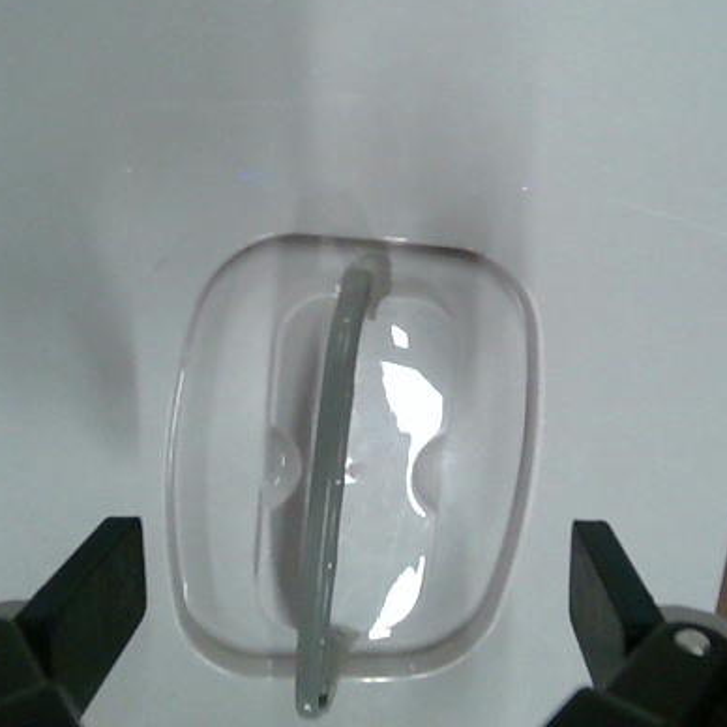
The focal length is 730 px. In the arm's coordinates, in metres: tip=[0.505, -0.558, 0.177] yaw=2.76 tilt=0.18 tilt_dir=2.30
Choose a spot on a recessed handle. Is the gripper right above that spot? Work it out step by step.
Recessed handle: pixel (332, 484)
Spot straight below the gripper: (346, 502)
Error right in the image ≈ -0.004 m
Error up in the image ≈ 0.006 m
Image right, in the arm's axes = (cos(yaw), sin(yaw)) = (cos(2.76), sin(2.76)) = (-0.928, 0.372)
Image up, in the arm's axes = (-sin(yaw), cos(yaw)) = (-0.372, -0.928)
Move = error right × image right + error up × image up = -0.004 × (-0.928, 0.372) + 0.006 × (-0.372, -0.928) = (0.001, -0.007) m
Goal = tip + move = (0.505, -0.558) + (0.001, -0.007) = (0.506, -0.565) m
Length of the move = √(0.001² + (-0.007)²) = 0.007 m
Lined up (within 0.02 m)? 0.007 < 0.02, so yes
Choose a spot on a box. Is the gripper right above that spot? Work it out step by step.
Box: pixel (79, 203)
Spot straight below the gripper: (346, 502)
Error right in the image ≈ -0.062 m
Error up in the image ≈ 0.081 m
Image right, in the arm's axes = (cos(yaw), sin(yaw)) = (cos(2.76), sin(2.76)) = (-0.928, 0.372)
Image up, in the arm's axes = (-sin(yaw), cos(yaw)) = (-0.372, -0.928)
Move = error right × image right + error up × image up = -0.062 × (-0.928, 0.372) + 0.081 × (-0.372, -0.928) = (0.027, -0.098) m
Goal = tip + move = (0.505, -0.558) + (0.027, -0.098) = (0.532, -0.656) m
Length of the move = √(0.027² + (-0.098)²) = 0.102 m
Lined up (within 0.02 m)? 0.102 ≥ 0.02, so no
